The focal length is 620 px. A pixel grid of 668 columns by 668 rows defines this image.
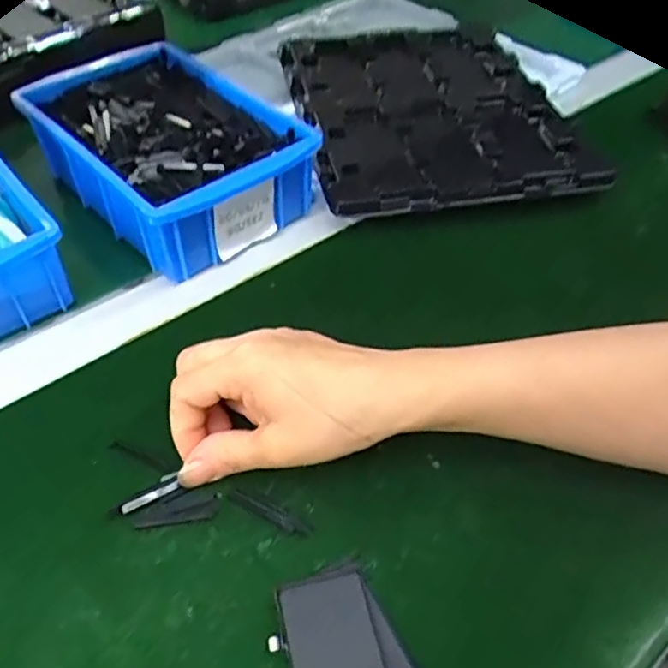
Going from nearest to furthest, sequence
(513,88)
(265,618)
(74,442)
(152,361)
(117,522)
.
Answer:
(265,618) < (117,522) < (74,442) < (152,361) < (513,88)

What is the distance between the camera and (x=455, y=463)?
32.6 centimetres

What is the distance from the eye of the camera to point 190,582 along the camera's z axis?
11.22 inches

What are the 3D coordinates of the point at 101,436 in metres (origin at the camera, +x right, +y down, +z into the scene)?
(-0.127, 0.056, 0.341)

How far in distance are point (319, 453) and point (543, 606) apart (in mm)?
124

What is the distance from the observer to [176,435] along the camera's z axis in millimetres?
317

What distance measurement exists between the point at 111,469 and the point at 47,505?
0.034m

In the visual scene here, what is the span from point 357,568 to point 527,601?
8.0 centimetres

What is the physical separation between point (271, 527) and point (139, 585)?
0.065m

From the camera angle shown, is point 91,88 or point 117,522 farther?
point 91,88

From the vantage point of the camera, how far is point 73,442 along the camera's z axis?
0.336 m

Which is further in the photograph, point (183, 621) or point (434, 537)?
point (434, 537)

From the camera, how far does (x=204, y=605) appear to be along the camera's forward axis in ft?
0.916

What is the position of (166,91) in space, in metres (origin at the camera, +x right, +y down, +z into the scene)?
(-0.129, -0.188, 0.483)

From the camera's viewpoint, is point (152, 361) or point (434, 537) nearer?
point (434, 537)

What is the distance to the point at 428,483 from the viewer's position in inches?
12.74

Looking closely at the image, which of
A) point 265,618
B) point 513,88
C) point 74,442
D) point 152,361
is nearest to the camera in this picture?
point 265,618

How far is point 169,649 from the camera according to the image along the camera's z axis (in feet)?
0.880

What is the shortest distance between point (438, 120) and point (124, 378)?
0.353 meters

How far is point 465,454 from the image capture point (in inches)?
12.87

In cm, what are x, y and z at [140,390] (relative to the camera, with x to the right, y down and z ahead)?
(-11.3, 3.3, 36.5)

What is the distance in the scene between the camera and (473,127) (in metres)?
0.565

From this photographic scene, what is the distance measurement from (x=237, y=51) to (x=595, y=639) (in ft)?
2.051
